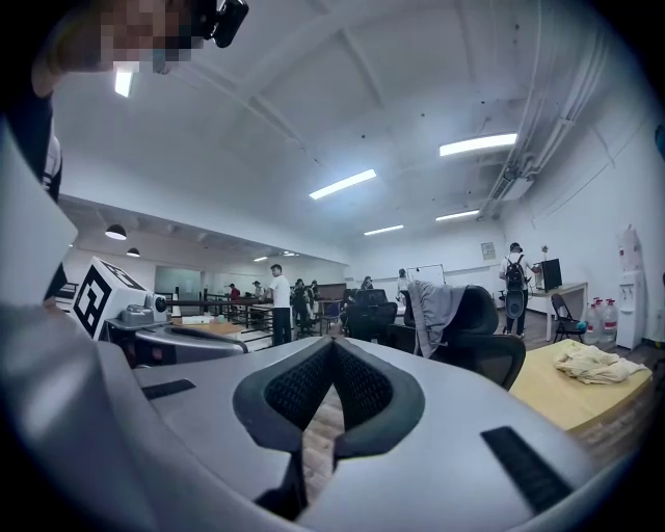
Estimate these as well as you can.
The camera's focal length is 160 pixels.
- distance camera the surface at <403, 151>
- about 2.51 meters
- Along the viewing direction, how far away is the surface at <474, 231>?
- about 3.98 meters
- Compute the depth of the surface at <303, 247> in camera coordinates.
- about 4.72 meters
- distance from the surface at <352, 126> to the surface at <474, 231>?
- about 4.74 meters
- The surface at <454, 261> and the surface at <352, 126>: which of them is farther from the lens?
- the surface at <454, 261>
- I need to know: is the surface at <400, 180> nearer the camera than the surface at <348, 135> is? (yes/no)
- no
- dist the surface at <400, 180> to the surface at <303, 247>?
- about 3.23 meters
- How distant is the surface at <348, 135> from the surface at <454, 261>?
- about 4.70 meters
